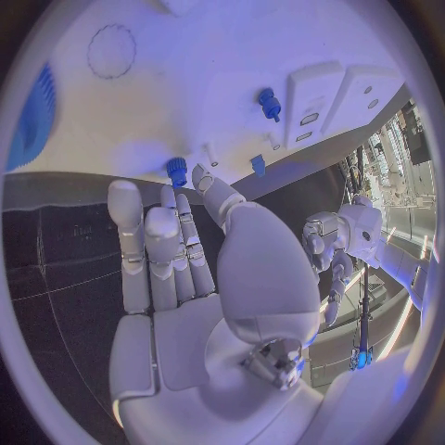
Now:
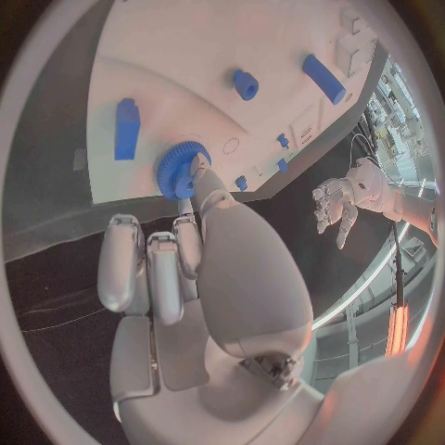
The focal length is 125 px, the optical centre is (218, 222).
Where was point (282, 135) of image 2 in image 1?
[270, 90]
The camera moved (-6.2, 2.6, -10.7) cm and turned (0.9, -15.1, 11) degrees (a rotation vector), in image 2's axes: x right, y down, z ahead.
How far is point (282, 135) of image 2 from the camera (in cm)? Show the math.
Match in image 1: (270, 90)
Lens distortion: too large to triangulate
Depth by eye: about 16.6 cm
